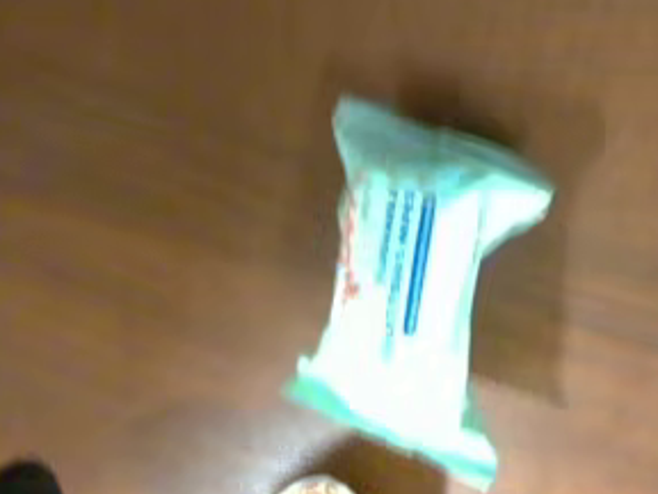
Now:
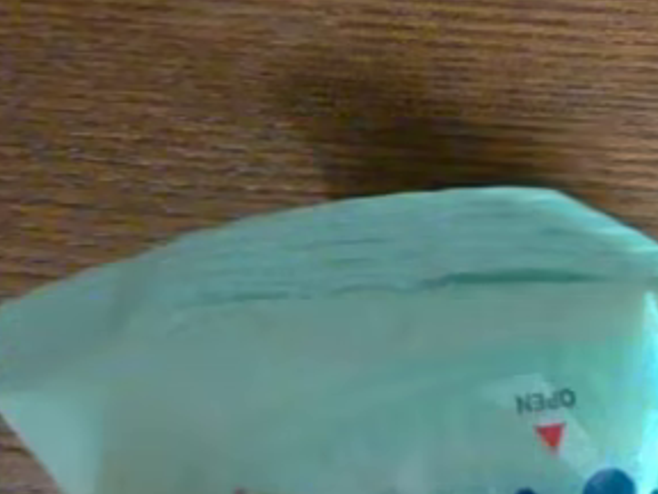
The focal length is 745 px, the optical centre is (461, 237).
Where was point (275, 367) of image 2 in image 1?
[422, 166]
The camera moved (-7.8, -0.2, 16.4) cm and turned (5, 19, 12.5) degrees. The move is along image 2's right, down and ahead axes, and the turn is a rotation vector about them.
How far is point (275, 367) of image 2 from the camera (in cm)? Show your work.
In image 1: (422, 166)
Lens distortion: small
Corrected for the turn = (422, 166) rotated by (-5, -19, -12.5) degrees = (154, 268)
Disparity in x = 154 - 275 = -121 px
Pixels from centre = 154 - 461 = -307 px
Depth = (focal length * move right - pixels from centre * move ahead) / disparity = (745 * (-7.8) - (-307) * 16.4) / (-121) = (-5811 - (-5034.8)) / (-121) = -776.2 / (-121) = 6.4 cm
